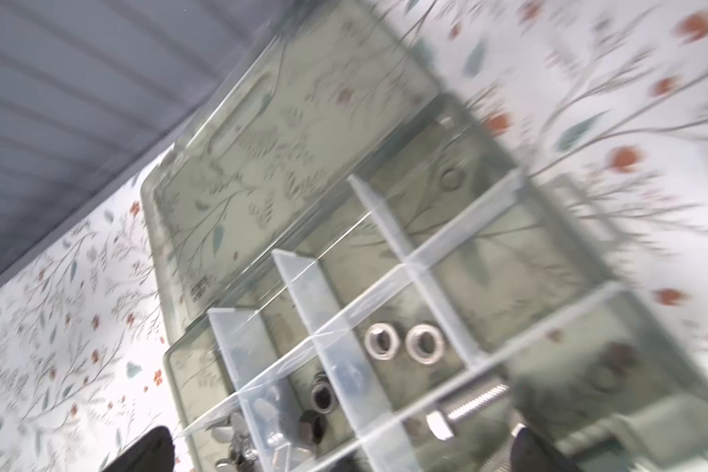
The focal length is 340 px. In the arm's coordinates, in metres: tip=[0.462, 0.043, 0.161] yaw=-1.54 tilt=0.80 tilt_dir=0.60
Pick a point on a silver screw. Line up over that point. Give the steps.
Silver screw: pixel (468, 408)
Spot straight below the gripper: (450, 370)
Offset right in the image ≈ 0.011 m
Offset up in the image ≈ -0.018 m
Image right, in the arm's axes = (cos(yaw), sin(yaw)) = (cos(-1.54), sin(-1.54)) = (0.031, -1.000)
Image up, in the arm's axes = (-sin(yaw), cos(yaw)) = (1.000, 0.031)
Move = offset right × image right + offset up × image up = 0.011 × (0.031, -1.000) + (-0.018) × (1.000, 0.031) = (-0.018, -0.012) m
Goal = tip + move = (0.462, 0.043) + (-0.018, -0.012) = (0.444, 0.031) m
Length of the move = √((-0.018)² + (-0.012)²) = 0.022 m
Lined up before moving (within 0.02 m)? 0.022 ≥ 0.02, so no
